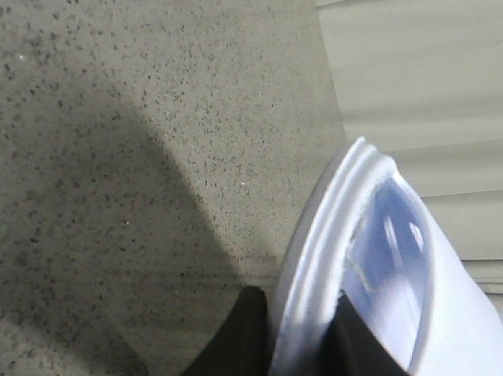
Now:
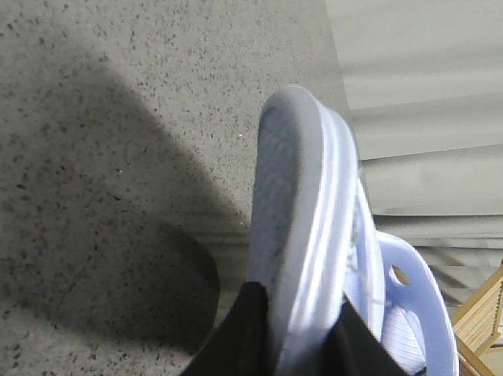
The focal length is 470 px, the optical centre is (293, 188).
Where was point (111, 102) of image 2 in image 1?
[121, 158]
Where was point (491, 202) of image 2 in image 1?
[492, 247]
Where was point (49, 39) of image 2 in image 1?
[67, 102]
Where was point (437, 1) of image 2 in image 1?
[434, 54]
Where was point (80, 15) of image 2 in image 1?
[97, 79]
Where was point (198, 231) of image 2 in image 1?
[199, 278]
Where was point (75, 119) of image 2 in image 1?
[87, 174]
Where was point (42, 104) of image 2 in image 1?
[58, 162]
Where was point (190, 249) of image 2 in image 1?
[190, 296]
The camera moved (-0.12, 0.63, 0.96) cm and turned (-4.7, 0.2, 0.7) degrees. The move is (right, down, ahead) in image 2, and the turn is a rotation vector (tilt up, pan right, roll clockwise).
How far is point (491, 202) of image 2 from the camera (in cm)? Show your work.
Match in image 1: (492, 247)
Lens distortion: small
Corrected for the turn = (492, 247) rotated by (4.7, -0.2, -0.7) degrees = (489, 206)
Parallax in y = 206 - 202 = 4 px, too small to triangulate
Estimated depth ≈ 91.2 cm
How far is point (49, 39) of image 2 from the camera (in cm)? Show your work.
Match in image 1: (67, 102)
Lens distortion: small
Corrected for the turn = (67, 102) rotated by (4.7, -0.2, -0.7) degrees = (59, 64)
Parallax in y = 64 - 39 = 25 px
Pixels from centre = 64 - 188 = -124 px
Depth = (focal length * move down - pixels from centre * move ahead) / parallax = (470 * 0.63 - (-124) * 0.96) / 25 = (296.1 - (-119.04)) / 25 = 415.14 / 25 = 16.6 cm
